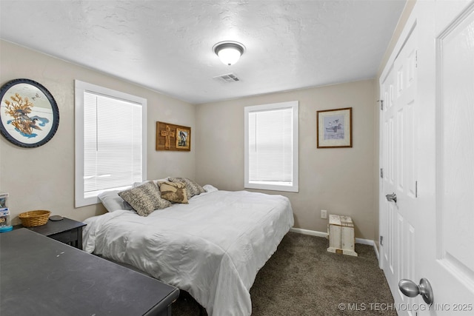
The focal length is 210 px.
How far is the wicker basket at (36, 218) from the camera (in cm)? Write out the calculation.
Endpoints: (18, 217), (50, 213)
Physical size: about 31.0 cm
Size in pixels = sqrt((50 - 18)^2 + (217 - 213)^2) = 32 px
Distance = focal length * physical size / size in pixels = 210 * 31.0 / 32 = 203.4 cm
